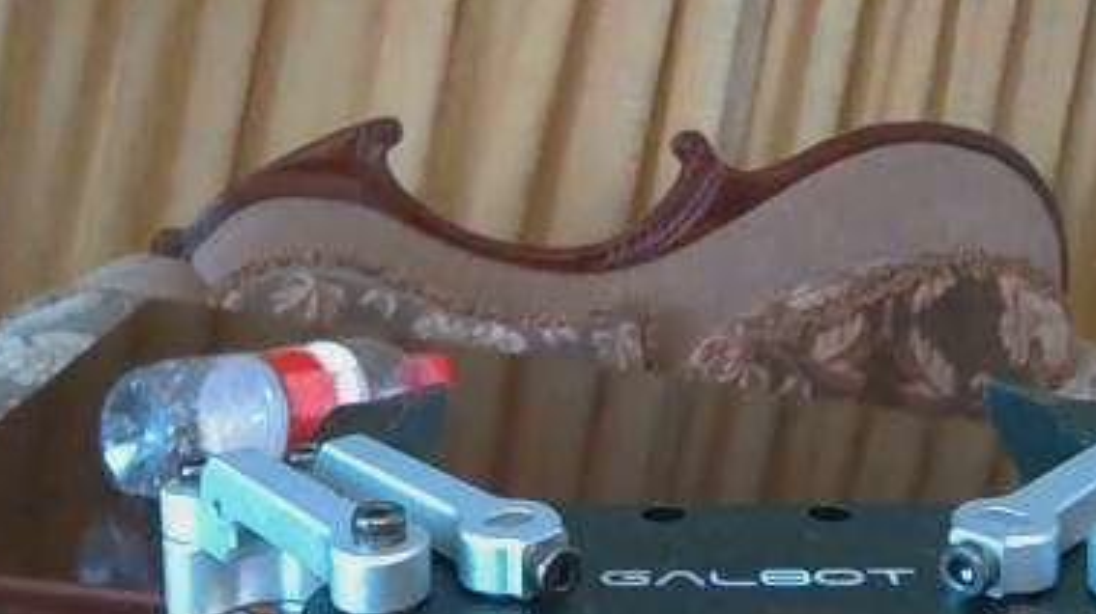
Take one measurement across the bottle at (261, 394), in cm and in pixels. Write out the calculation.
Real span ≈ 16.0 cm
Endpoints: (101, 445), (400, 350)
Span in pixels = sqrt((400 - 101)^2 + (445 - 350)^2) = 314 px
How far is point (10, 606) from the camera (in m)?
0.431
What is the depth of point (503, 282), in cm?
198.3
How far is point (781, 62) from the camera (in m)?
2.725
